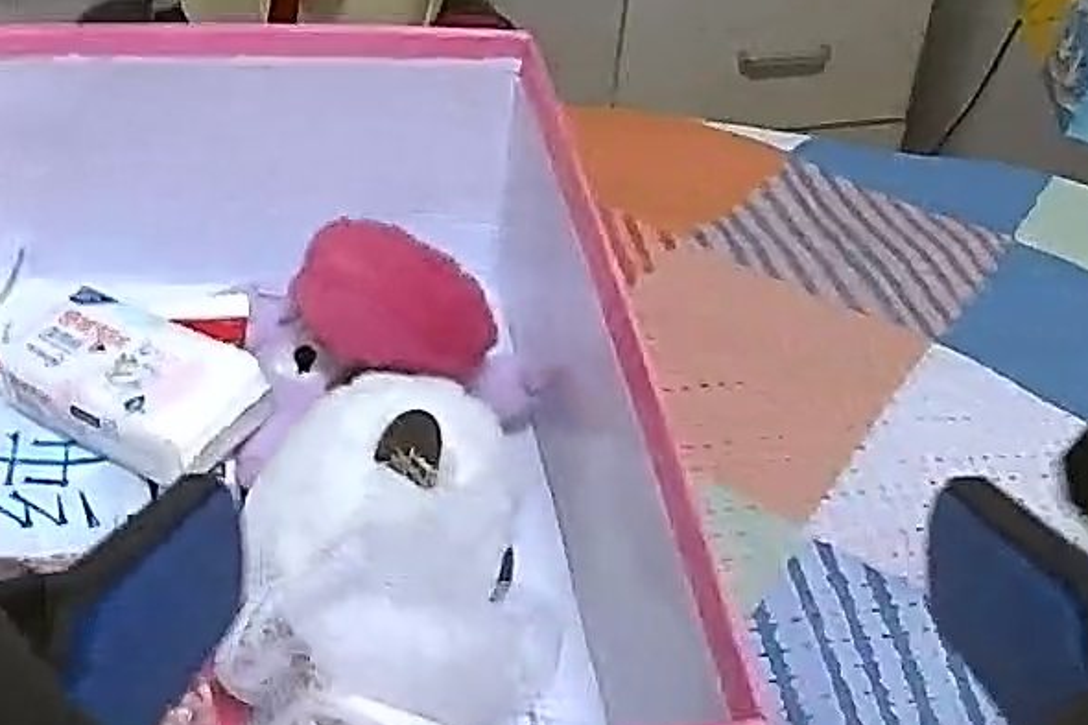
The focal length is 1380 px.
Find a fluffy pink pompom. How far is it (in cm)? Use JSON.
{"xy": [386, 299], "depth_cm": 39.8}
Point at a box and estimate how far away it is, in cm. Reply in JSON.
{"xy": [109, 150], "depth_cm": 46.6}
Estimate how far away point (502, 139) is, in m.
0.489
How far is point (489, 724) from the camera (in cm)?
30.3
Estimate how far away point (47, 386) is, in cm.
38.0
